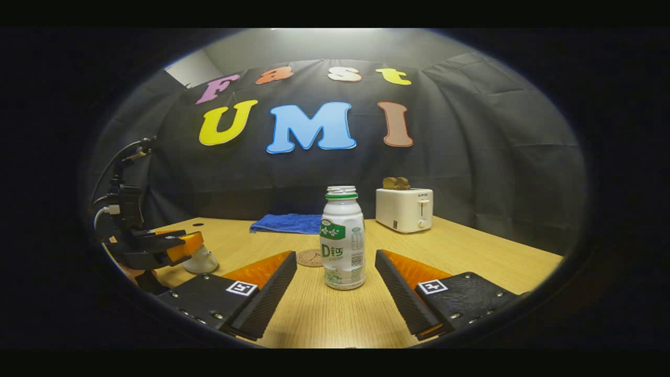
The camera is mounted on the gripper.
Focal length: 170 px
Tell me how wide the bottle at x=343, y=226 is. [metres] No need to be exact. 0.05 metres or so.
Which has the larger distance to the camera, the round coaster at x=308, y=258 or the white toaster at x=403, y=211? The farther one is the white toaster.
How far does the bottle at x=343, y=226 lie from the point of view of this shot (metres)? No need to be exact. Somewhere near 0.20 metres.
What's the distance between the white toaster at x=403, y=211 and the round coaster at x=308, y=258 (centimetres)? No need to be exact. Around 28 centimetres.
